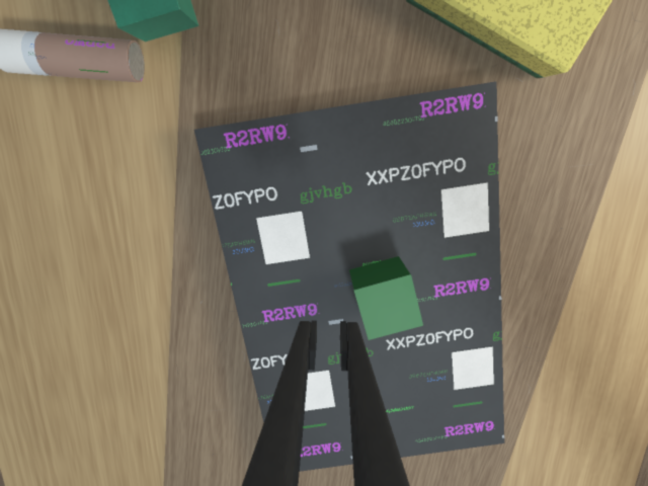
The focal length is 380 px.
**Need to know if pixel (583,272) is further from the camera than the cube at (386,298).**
yes

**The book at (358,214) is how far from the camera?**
roughly 22.9 cm

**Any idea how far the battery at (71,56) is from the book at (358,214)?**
roughly 17.3 cm

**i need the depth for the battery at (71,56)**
roughly 19.8 cm

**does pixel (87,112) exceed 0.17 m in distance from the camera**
yes

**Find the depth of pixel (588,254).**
roughly 25.7 cm

